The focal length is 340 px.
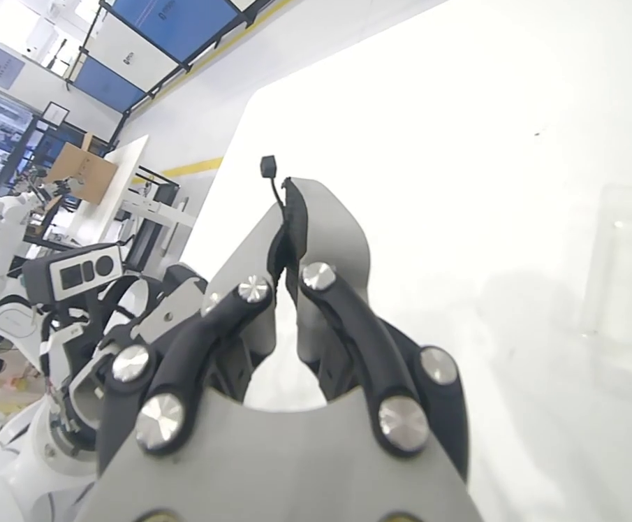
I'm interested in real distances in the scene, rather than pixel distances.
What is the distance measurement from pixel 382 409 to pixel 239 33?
3318mm

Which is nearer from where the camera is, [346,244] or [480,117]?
[346,244]

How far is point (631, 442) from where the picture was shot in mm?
204

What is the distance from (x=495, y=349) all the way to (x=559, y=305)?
0.052m

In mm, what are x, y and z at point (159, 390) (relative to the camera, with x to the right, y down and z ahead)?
(-31, 25, 66)

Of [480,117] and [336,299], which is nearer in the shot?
[336,299]

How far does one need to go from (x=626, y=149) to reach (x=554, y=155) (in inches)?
1.57

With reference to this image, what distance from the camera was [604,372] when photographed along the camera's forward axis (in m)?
0.216

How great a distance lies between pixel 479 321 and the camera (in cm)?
26.4

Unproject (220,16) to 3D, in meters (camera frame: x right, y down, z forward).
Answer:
(-0.865, -2.261, 2.496)

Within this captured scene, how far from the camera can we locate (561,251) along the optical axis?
0.793 ft

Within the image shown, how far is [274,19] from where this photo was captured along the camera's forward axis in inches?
84.26

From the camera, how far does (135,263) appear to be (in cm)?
199.4

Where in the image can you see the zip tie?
[267,165]

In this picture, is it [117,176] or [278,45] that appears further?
[278,45]

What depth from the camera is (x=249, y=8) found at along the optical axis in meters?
2.377

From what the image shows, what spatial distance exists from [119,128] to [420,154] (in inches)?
202.06

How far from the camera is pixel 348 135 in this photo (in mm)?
416

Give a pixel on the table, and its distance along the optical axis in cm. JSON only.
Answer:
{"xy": [471, 99], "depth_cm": 31.3}
